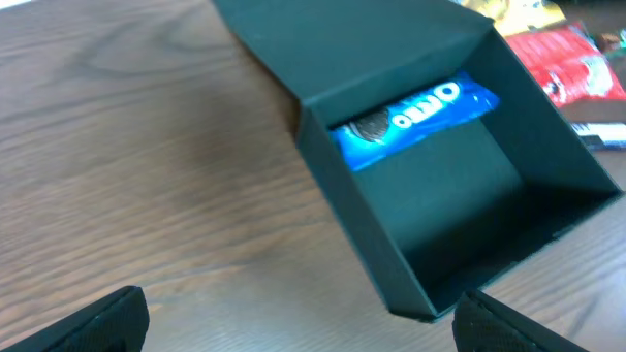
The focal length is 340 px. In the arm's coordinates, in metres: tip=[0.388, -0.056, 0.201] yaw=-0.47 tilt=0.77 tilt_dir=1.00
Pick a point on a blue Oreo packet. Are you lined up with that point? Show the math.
Blue Oreo packet: pixel (374, 135)
Going straight down, the gripper lands at: (272, 297)
Offset right in the image ≈ 0.085 m
Offset up in the image ≈ 0.139 m
Image right, in the arm's axes = (cos(yaw), sin(yaw)) = (cos(-0.47), sin(-0.47)) = (0.892, -0.453)
Image up, in the arm's axes = (-sin(yaw), cos(yaw)) = (0.453, 0.892)
Move = offset right × image right + offset up × image up = 0.085 × (0.892, -0.453) + 0.139 × (0.453, 0.892) = (0.139, 0.085) m
Target = tip + move = (0.388, -0.056) + (0.139, 0.085) = (0.527, 0.029) m
Length of the move = √(0.139² + 0.085²) = 0.163 m
Lined up (within 0.02 m)? 0.163 ≥ 0.02, so no
